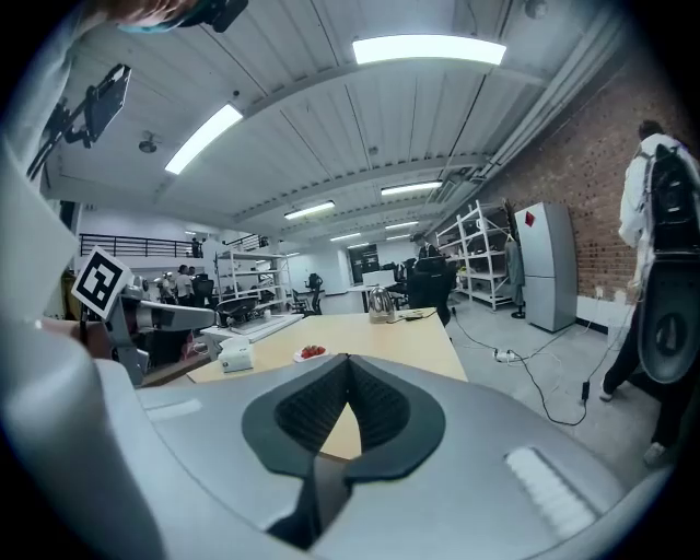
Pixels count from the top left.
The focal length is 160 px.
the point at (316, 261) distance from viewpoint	5.49 m
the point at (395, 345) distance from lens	0.63 m
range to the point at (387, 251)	5.29 m
